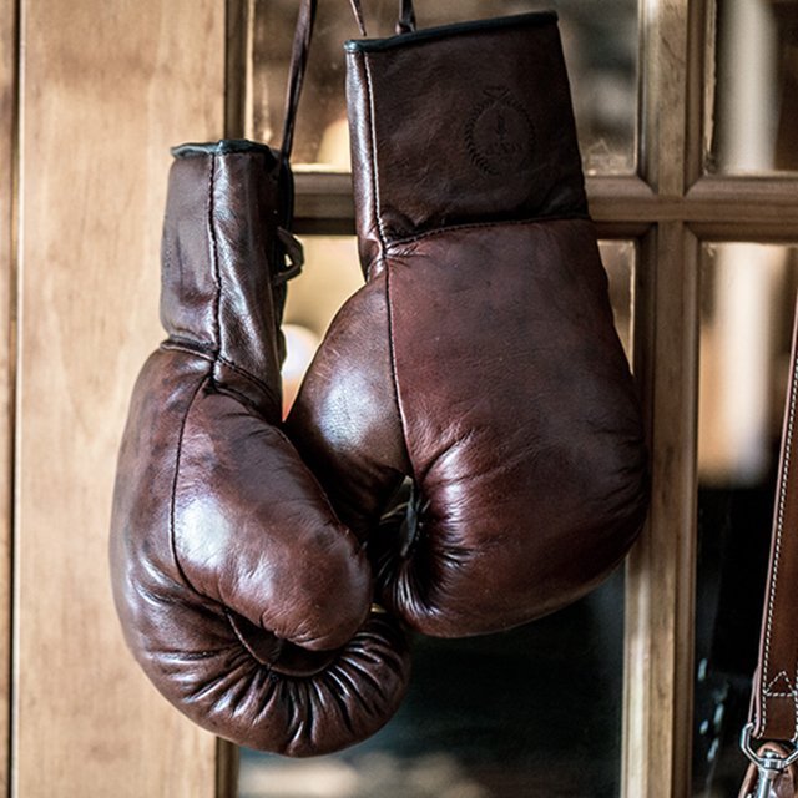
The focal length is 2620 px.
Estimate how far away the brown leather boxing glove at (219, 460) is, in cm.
129.3
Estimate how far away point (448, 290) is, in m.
1.295
